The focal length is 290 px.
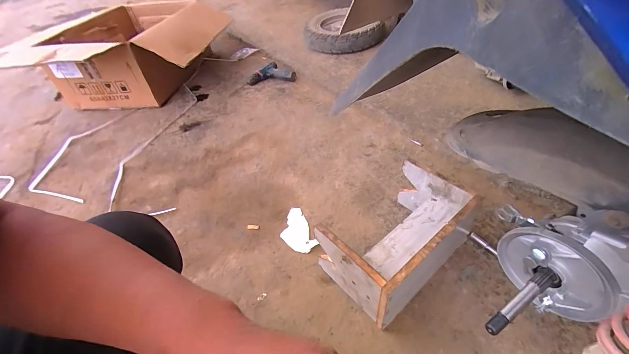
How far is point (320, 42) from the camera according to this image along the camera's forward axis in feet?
4.73

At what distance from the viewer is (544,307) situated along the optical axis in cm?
40.0

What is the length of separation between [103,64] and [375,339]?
1366 mm

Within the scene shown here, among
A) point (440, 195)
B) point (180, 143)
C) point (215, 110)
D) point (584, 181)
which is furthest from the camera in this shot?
point (215, 110)

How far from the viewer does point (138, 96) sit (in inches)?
49.35

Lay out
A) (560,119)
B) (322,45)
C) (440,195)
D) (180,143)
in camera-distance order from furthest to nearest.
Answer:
(322,45) → (180,143) → (440,195) → (560,119)

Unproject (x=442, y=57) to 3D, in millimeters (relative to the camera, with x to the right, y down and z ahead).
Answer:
(198, -186, 450)

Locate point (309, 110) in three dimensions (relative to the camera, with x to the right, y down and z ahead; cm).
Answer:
(-2.0, -27.5, 119.5)

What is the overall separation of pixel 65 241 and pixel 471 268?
70.6 cm

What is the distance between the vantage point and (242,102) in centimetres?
129.4

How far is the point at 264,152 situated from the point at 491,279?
753 mm

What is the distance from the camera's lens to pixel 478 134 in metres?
0.34

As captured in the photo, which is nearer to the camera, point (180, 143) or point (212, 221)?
point (212, 221)

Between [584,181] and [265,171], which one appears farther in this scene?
[265,171]

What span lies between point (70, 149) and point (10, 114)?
2.251 ft

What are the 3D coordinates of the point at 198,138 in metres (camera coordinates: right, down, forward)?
(-0.432, -0.145, 1.087)

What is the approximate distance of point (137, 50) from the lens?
3.733 feet

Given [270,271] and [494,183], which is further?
[494,183]

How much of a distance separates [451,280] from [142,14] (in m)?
1.96

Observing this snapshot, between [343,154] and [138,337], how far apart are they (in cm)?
79.8

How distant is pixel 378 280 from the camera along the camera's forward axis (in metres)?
0.48

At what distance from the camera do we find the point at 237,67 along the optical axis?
1.56 meters

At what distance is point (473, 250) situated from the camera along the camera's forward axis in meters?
0.68
